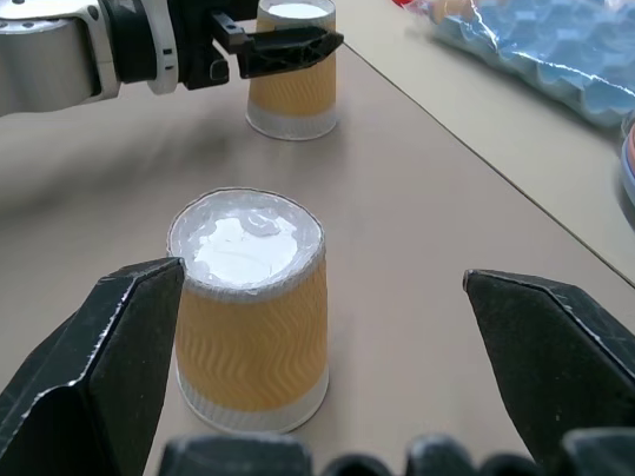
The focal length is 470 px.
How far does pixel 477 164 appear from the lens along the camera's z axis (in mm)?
350

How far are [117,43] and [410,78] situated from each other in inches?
10.65

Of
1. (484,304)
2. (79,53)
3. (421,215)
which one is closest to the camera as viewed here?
(484,304)

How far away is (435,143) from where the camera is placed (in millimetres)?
366

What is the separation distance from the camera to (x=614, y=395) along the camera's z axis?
2.49 inches

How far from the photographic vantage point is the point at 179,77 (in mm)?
290

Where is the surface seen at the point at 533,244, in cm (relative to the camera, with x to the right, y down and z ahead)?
(13.2, 0.4, 29.2)

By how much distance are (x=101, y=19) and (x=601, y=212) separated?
12.97 inches

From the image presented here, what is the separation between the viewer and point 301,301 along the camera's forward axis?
0.155 meters

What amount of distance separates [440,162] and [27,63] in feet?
0.881

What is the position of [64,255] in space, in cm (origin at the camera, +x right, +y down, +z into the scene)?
(-14.0, 0.9, 25.0)

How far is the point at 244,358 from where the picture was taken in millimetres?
158

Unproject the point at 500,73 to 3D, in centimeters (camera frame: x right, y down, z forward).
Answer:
(17.5, -15.7, 45.8)

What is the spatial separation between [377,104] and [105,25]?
0.739 ft

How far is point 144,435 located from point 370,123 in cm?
33.9

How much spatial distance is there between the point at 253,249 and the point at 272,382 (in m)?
0.050

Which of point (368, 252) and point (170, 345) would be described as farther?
point (368, 252)

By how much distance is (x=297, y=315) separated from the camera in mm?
157

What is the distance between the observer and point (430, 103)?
16.10 inches

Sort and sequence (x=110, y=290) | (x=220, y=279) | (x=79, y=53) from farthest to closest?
(x=79, y=53), (x=220, y=279), (x=110, y=290)

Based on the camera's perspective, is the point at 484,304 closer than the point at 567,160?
Yes

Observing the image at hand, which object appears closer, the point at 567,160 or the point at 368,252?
the point at 368,252

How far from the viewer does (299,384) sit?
0.179 meters
